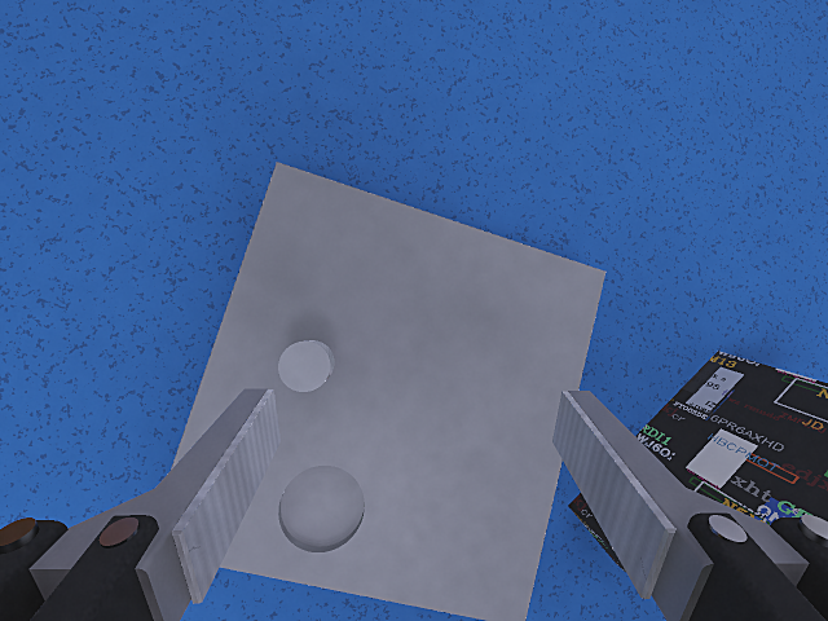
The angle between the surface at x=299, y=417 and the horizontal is 0 deg.
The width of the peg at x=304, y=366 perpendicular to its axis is 2.1 cm.
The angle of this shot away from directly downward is 9 deg.
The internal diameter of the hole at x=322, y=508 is 3.9 cm.
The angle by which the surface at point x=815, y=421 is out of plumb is 23 deg.
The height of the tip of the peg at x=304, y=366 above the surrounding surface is 1.9 cm.
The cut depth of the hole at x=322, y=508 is 0.4 cm.
